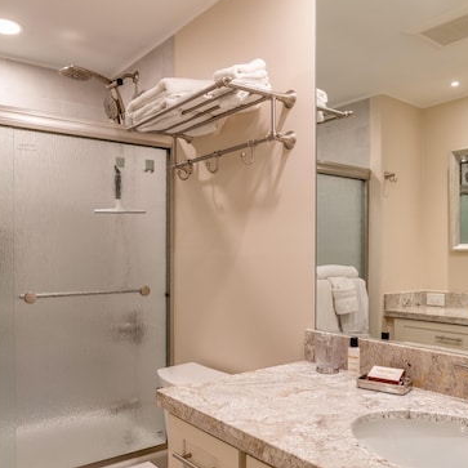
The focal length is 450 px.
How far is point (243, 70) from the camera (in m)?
1.501
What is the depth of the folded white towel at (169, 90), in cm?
172.9
